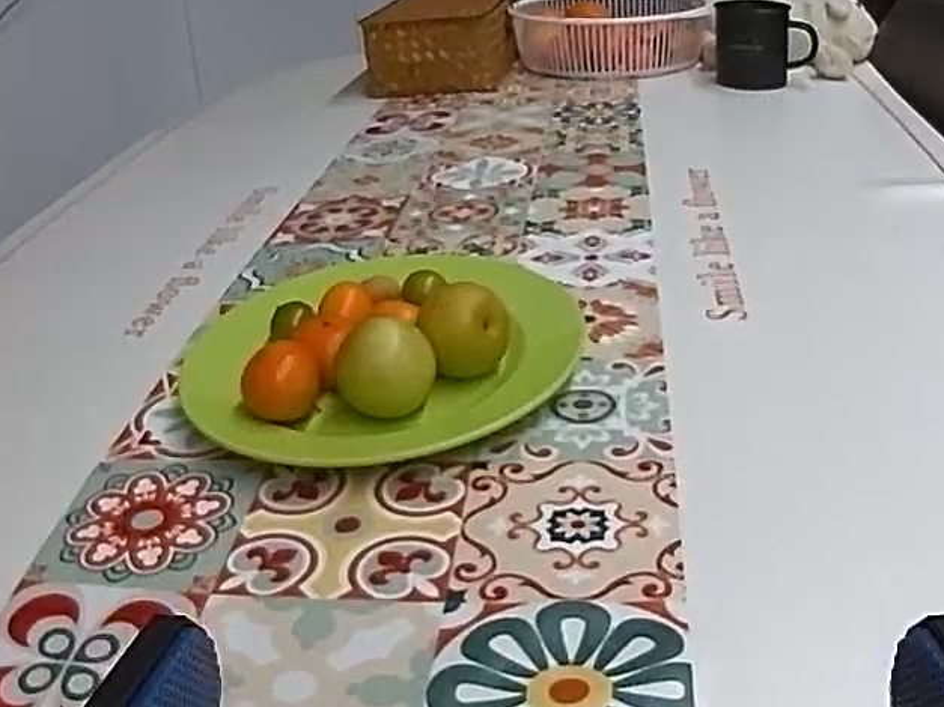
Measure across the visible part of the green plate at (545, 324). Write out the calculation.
True size: about 21.4 cm
Edges: (179, 387), (582, 335)
Apparent size = sqrt((582 - 179)^2 + (387 - 335)^2) = 406 px
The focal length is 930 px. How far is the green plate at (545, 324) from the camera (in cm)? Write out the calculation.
Distance from the camera = focal length * true size / apparent size = 930 * 21.4 / 406 = 49.0 cm
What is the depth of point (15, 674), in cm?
31.0
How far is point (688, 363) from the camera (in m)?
0.492
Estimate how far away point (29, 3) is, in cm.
137.5
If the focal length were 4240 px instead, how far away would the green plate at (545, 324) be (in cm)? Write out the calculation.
Distance from the camera = focal length * true size / apparent size = 4240 * 21.4 / 406 = 223.5 cm
